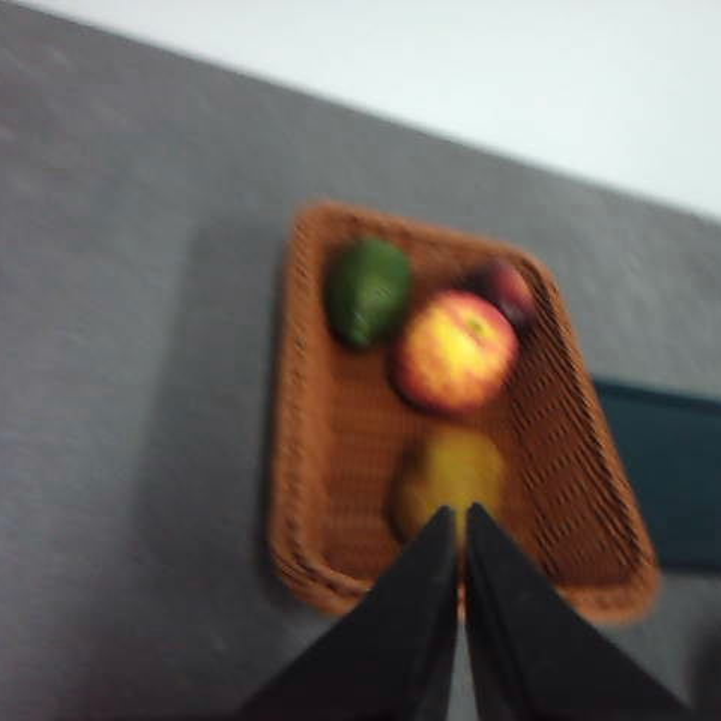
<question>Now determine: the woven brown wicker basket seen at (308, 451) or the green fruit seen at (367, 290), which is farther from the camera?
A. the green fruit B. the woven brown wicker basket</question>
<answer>A.</answer>
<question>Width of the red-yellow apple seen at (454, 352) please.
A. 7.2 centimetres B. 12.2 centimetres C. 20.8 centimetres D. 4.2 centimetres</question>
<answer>A.</answer>
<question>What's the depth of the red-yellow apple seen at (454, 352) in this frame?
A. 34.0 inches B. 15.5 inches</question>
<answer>B.</answer>
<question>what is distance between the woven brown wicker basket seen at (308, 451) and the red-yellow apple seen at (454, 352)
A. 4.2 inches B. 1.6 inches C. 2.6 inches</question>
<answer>A.</answer>
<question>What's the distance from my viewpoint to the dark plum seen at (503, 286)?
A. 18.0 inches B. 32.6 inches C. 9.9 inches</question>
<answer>A.</answer>
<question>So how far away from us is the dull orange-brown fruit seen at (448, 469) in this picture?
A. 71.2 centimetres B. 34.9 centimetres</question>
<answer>B.</answer>
